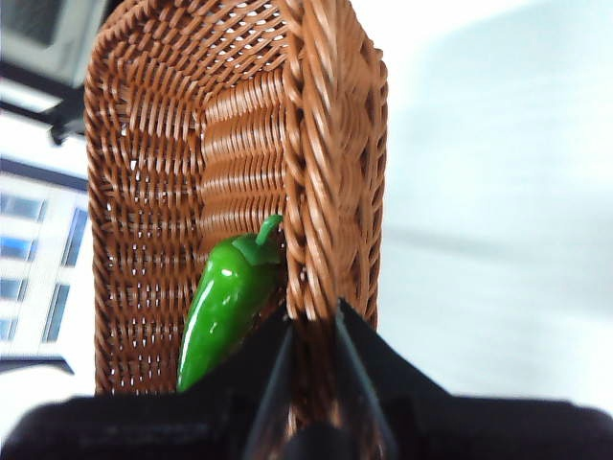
What's the difference between how far point [279, 150] is and how far the green pepper @ [225, 307] is from the camera? Measure in cm. Answer in a sentence. Write unknown for anything that's not in the picture.
=> My estimate is 3.5 centimeters.
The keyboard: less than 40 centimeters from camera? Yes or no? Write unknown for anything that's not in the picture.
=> unknown
How far off is point [142, 379] from point [470, 293]? Measure in cm. Tell me briefly.
=> Roughly 20.8 centimeters.
Locate the basket and estimate the distance from the camera (cm). Write unknown for anything that's not in the picture.
=> [164, 192], 26.4 centimeters
